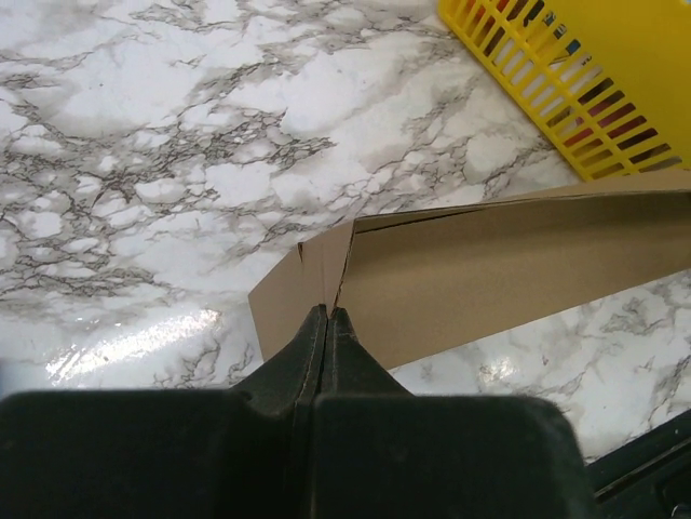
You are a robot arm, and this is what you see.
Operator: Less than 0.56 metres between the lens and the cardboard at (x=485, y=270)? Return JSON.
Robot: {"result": true}
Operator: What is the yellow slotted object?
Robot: It is a yellow plastic basket.
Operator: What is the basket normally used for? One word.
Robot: Storage
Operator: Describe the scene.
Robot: A dark gripper is at the edge of a folded piece of brown cardboard on a white and grey marble-patterned surface. A yellow plastic basket with slotted sides, holding some items, sits in the upper right corner. Part of a dark object is visible at the lower right.
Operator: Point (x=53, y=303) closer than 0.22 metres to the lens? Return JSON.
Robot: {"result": false}
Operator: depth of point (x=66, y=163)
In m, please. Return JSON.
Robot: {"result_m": 0.348}
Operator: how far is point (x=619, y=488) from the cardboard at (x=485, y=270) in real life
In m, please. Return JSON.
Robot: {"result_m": 0.353}
